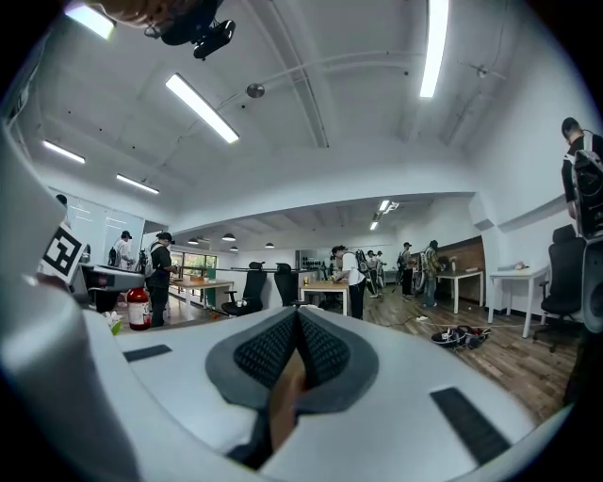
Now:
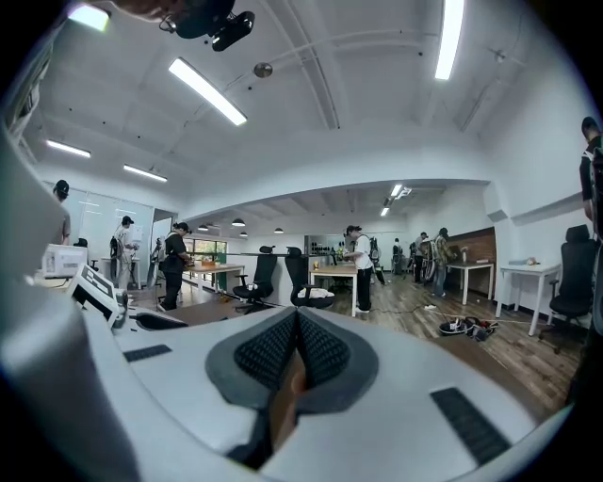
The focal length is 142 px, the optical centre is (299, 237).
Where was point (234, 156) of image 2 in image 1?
[226, 172]
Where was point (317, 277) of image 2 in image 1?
[306, 293]
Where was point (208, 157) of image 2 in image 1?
[201, 171]
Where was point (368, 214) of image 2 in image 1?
[358, 228]
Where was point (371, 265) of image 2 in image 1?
[363, 277]
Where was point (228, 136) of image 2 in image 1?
[220, 153]
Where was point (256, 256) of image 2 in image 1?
[246, 272]
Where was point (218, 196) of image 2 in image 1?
[209, 210]
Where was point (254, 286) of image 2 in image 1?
[243, 303]
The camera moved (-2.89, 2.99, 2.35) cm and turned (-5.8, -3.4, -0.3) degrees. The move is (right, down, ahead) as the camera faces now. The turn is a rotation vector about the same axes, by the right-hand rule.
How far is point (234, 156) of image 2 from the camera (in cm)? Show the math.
In image 1: (226, 172)
Lens distortion: too large to triangulate
Depth ~ 333.3 cm
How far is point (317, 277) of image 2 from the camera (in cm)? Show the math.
In image 1: (306, 293)
Lens distortion: small
With the camera's turn undone = (306, 293) rotated by (5.8, 3.4, 0.3) degrees = (314, 277)
Parallax in x = 314 - 317 = -3 px, too small to triangulate
Depth ~ 247.7 cm
